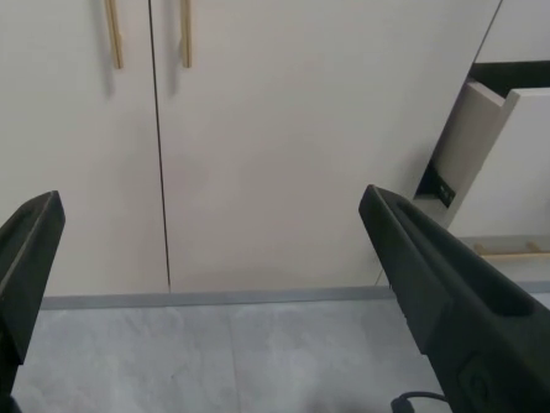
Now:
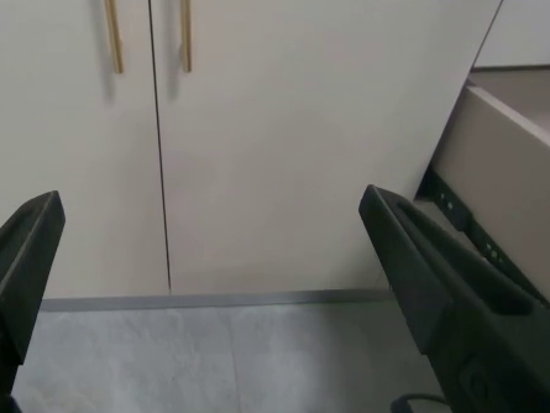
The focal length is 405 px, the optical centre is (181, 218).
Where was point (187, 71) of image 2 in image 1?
[186, 67]
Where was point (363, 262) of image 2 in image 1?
[365, 261]
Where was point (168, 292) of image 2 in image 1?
[168, 290]
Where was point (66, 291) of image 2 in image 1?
[64, 289]
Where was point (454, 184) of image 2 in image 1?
[454, 182]
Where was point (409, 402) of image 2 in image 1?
[410, 400]
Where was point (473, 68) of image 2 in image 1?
[474, 64]
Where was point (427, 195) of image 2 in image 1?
[427, 193]
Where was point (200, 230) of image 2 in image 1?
[200, 228]
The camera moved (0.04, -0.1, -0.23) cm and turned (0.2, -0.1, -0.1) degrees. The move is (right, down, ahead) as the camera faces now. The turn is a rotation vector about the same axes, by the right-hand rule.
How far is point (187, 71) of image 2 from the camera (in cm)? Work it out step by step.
Same point in image 1: (186, 67)
Lens distortion: small
Corrected for the turn = (186, 67) rotated by (-0.2, 0.1, 0.1) degrees = (187, 69)
Parallax in y = 69 - 71 = -2 px, too small to triangulate
Estimated depth ~ 48.0 cm
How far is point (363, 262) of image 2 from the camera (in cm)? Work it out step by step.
Same point in image 1: (365, 261)
Lens distortion: small
Corrected for the turn = (365, 261) rotated by (-0.2, 0.1, 0.1) degrees = (366, 263)
Parallax in x = 366 - 363 = 3 px, too small to triangulate
Estimated depth ~ 73.0 cm
